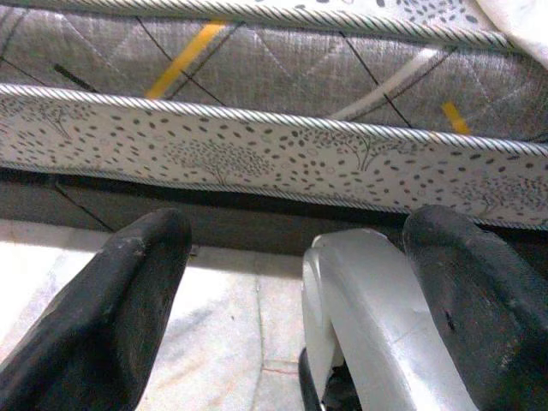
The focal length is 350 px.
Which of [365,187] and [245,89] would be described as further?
[365,187]

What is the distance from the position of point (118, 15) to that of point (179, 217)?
0.20 m

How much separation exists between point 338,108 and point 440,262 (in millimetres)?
190

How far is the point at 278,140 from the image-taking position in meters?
0.29

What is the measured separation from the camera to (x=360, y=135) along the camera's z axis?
27.0 cm

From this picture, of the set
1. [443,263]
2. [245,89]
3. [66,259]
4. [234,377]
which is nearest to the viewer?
[443,263]

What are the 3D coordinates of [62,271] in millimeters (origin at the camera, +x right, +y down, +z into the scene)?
(-364, 112, 590)

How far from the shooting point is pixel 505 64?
0.711 ft

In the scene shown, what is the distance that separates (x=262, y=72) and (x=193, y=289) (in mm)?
425

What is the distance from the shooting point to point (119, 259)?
0.07 meters

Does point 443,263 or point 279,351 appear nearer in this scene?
point 443,263

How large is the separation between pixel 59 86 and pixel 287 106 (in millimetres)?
181

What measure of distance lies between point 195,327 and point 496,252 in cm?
54.4

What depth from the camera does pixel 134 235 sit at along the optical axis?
2.86 inches

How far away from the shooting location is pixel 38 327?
0.06 meters

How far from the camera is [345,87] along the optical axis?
0.783 ft

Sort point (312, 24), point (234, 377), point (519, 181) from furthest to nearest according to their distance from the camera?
point (234, 377), point (519, 181), point (312, 24)

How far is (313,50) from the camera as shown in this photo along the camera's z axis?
0.743 feet

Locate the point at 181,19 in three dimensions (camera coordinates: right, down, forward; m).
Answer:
(-0.063, -0.123, 0.228)

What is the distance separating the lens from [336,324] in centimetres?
21.7

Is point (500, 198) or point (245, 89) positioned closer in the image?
point (245, 89)

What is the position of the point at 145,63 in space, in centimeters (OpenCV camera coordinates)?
(-9.5, -10.2, 24.9)
